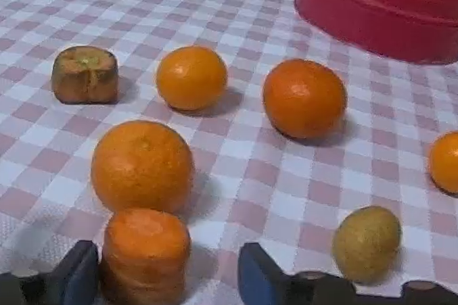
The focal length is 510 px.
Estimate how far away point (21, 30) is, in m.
0.32
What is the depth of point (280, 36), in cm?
34.9
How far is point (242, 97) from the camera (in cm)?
27.5
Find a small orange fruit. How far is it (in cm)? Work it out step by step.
Location: (304, 97)
Opposite edges: (262, 99), (346, 99)
Apparent span = 346 - 262 = 84 px
Actual span ≈ 4.1 cm
Distance from the camera = focal length × actual span / apparent span = 510 × 4.1 / 84 = 24.9 cm
